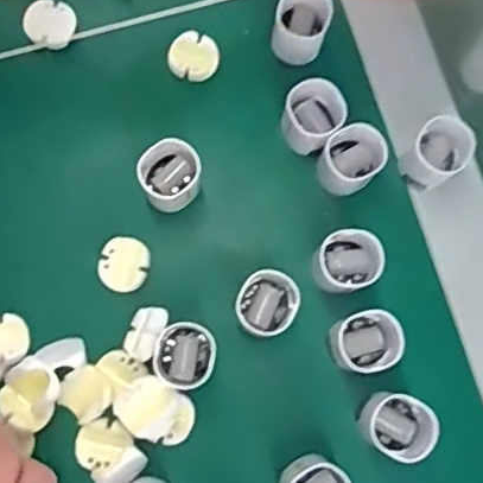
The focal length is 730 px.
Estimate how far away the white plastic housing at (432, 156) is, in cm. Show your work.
Edges: (464, 122), (411, 185)
Actual span ~ 4.3 cm
Apparent span = sqrt((464 - 411)**2 + (185 - 122)**2) = 82 px
Distance from the camera = focal length * actual span / apparent span = 730 * 4.3 / 82 = 38.3 cm
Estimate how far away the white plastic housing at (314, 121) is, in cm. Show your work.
Edges: (309, 78), (309, 154)
Actual span ~ 4.1 cm
Apparent span = 154 - 78 = 76 px
Distance from the camera = focal length * actual span / apparent span = 730 * 4.1 / 76 = 39.4 cm
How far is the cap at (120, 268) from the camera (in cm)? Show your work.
Edges: (123, 236), (123, 293)
Actual span ~ 3.0 cm
Apparent span = 293 - 236 = 57 px
Distance from the camera = focal length * actual span / apparent span = 730 * 3.0 / 57 = 38.4 cm
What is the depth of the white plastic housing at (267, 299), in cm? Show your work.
Edges: (267, 268), (267, 337)
Actual span ~ 3.4 cm
Apparent span = 337 - 268 = 69 px
Distance from the camera = focal length * actual span / apparent span = 730 * 3.4 / 69 = 36.0 cm
